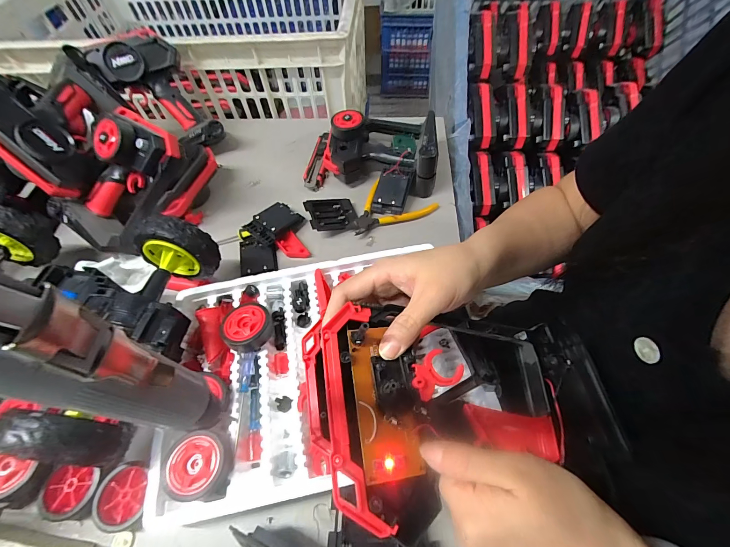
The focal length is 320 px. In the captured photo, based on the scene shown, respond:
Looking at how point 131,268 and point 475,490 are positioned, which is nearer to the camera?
point 475,490

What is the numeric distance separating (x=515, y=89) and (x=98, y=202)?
82.9 cm

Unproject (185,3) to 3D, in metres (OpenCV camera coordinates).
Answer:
(-0.585, -0.881, 1.035)

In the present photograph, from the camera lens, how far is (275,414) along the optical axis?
348 mm

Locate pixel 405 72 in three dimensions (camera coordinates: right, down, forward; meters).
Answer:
(0.232, -1.168, 1.841)

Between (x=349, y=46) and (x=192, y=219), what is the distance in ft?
1.41

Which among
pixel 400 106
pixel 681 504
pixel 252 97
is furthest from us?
pixel 400 106

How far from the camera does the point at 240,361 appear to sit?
14.50 inches

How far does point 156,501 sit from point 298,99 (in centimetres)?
68.0

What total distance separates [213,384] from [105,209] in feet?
1.13

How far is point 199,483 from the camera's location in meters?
0.29

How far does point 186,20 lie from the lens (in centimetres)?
107.5

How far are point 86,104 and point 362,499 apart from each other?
67.2cm

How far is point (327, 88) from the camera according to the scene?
2.104ft

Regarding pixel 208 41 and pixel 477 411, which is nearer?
pixel 477 411

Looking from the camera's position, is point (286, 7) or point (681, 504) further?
point (286, 7)

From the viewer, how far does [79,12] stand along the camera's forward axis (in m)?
0.94

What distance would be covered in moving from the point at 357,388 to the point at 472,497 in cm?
9.2

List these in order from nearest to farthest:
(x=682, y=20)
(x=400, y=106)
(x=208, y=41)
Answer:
1. (x=208, y=41)
2. (x=682, y=20)
3. (x=400, y=106)

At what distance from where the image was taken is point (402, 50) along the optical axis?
174.9 cm

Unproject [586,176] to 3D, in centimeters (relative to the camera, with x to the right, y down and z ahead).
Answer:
(22.3, -9.8, 31.9)

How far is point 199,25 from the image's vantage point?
3.580 ft

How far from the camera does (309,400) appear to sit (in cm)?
32.5
